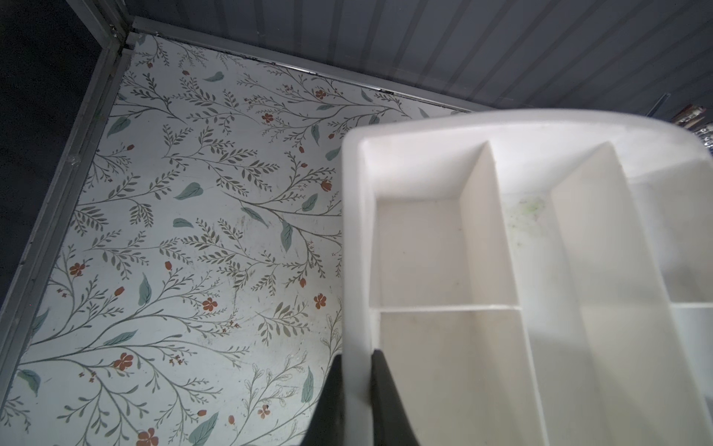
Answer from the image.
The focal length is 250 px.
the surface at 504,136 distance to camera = 12 centimetres
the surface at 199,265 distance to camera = 30 centimetres
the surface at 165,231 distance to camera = 30 centimetres
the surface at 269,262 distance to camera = 32 centimetres
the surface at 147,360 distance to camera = 27 centimetres
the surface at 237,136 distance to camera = 35 centimetres
